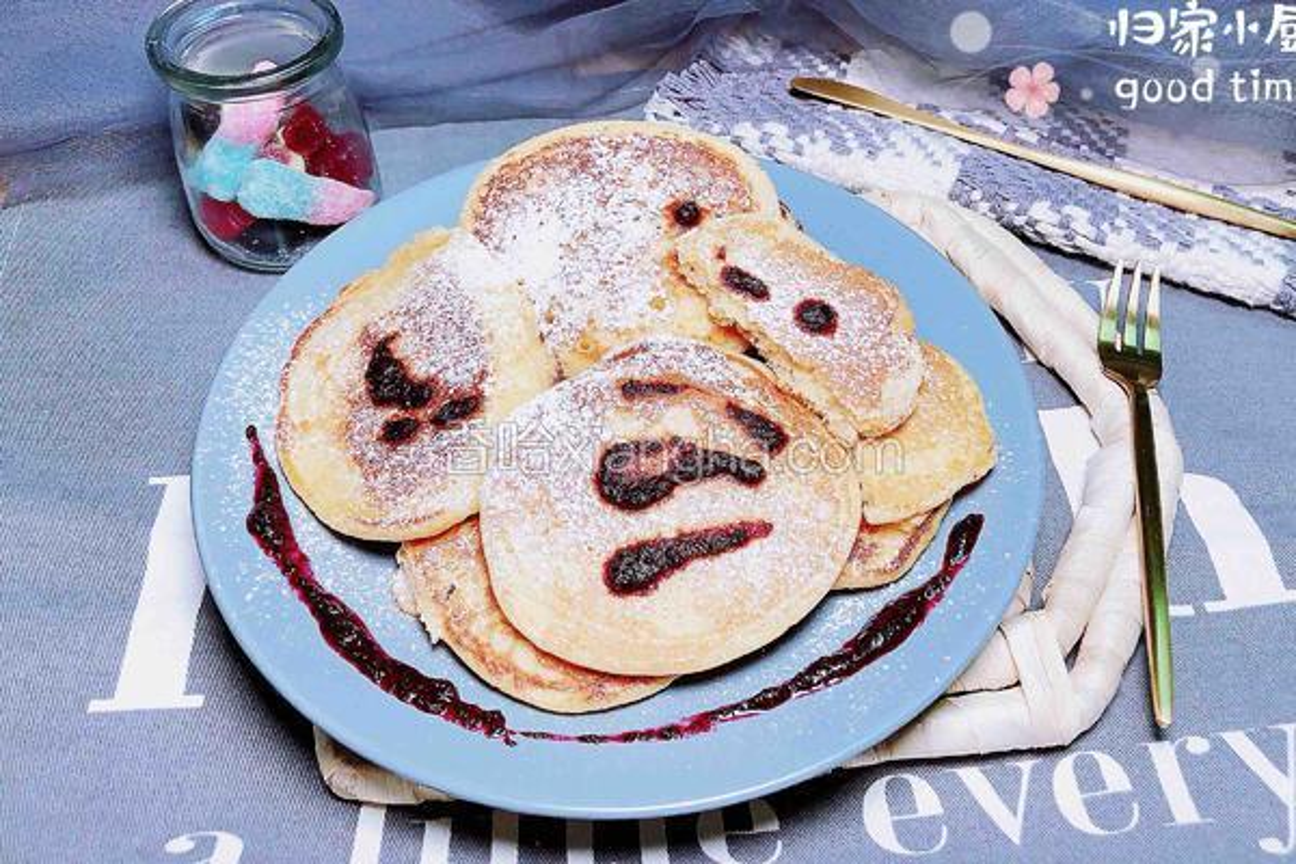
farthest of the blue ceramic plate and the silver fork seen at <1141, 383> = The silver fork.
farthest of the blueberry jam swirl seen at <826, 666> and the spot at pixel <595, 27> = The spot at pixel <595, 27>.
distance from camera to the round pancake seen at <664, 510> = 61 centimeters.
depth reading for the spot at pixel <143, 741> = 63 centimeters.
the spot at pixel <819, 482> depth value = 62 centimeters.
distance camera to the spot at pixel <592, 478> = 61 centimeters.
